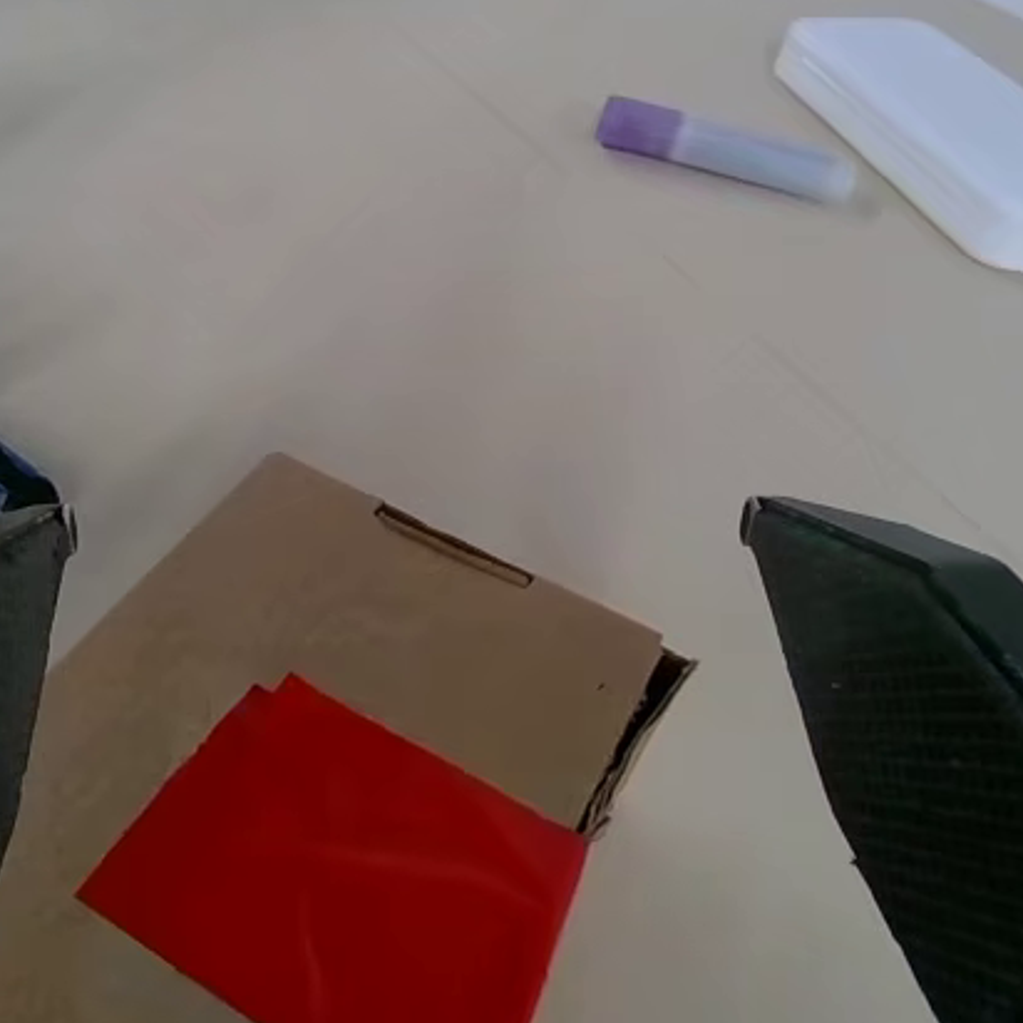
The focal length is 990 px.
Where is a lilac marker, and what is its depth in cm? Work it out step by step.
Pixel: (641, 130)
Opposite edges: (603, 119), (853, 181)
Span in the image = √((853 - 603)² + (181 - 119)²) = 258 px
Physical span ≈ 10.8 cm
Distance from the camera = focal length × physical span / span in the image = 990 × 10.8 / 258 = 41.4 cm
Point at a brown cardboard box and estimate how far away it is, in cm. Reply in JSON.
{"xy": [304, 577], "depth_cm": 18.5}
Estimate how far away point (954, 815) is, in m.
0.069
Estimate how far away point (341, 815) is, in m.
0.148
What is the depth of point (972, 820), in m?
0.067
